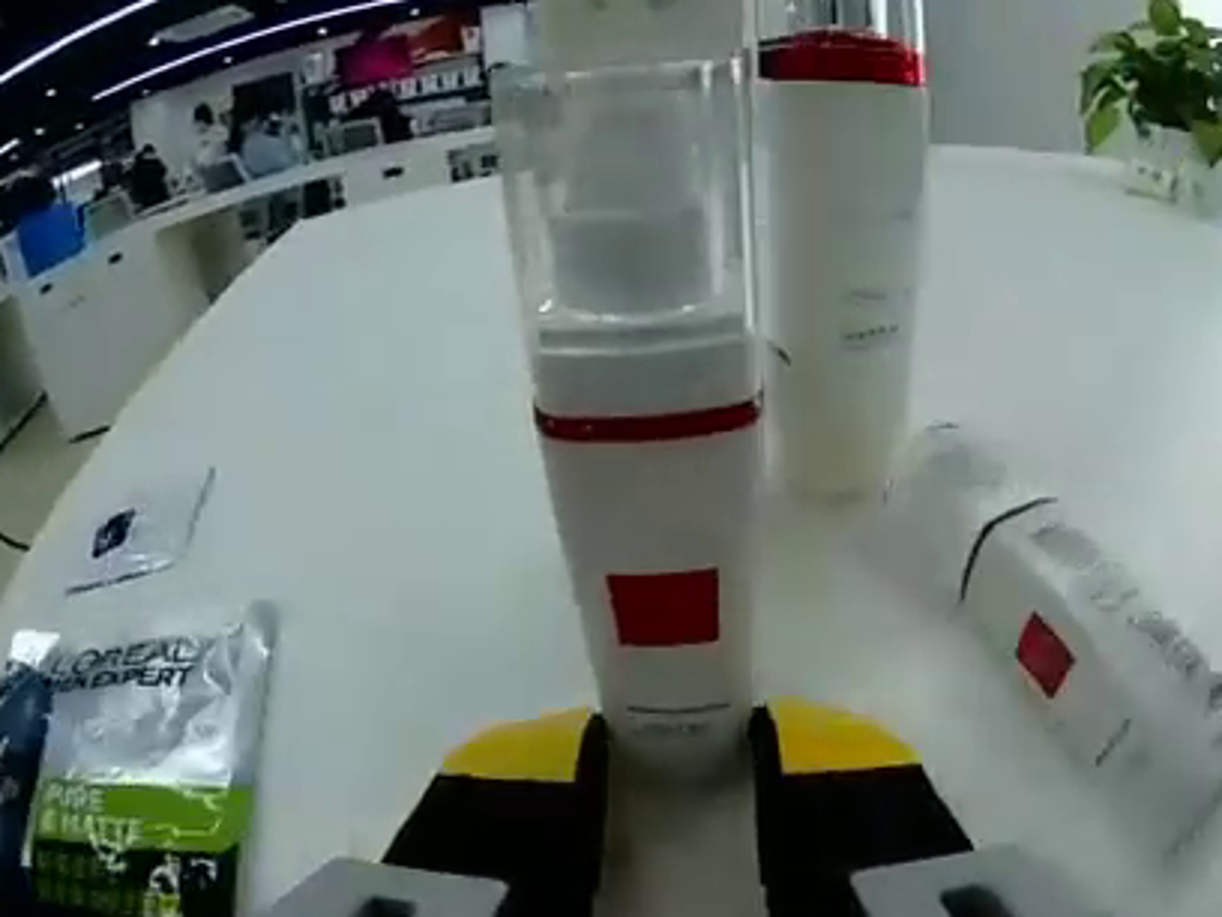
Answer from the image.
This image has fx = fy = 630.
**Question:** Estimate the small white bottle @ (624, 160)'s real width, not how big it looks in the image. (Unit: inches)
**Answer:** approximately 1.0 in

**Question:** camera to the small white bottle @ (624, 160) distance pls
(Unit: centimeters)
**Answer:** approximately 6.0 cm

